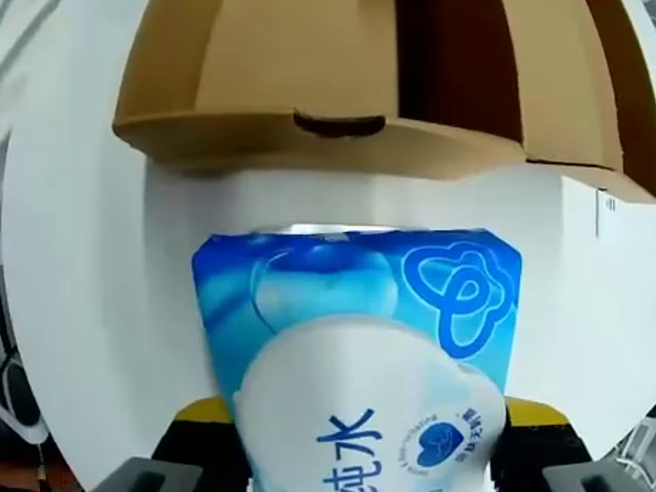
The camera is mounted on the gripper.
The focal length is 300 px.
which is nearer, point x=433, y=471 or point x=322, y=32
point x=433, y=471
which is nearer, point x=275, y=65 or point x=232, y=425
point x=232, y=425
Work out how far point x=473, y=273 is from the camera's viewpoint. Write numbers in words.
seventy-two millimetres
